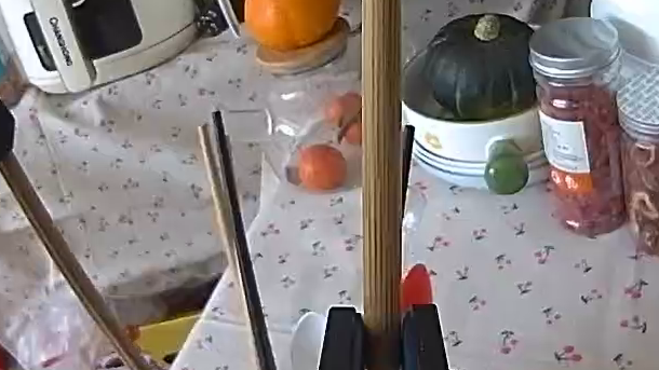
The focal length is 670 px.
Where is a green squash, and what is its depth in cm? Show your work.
Location: (480, 57)
Edge pixels: (476, 15), (481, 120)
Span in the image = √((481 − 476)² + (120 − 15)²) = 105 px
True span ≈ 8.5 cm
Depth = focal length × true span ÷ span in the image = 670 × 8.5 ÷ 105 = 54.2 cm
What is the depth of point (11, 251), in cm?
74.2
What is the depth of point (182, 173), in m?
0.74
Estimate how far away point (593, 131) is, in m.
0.41
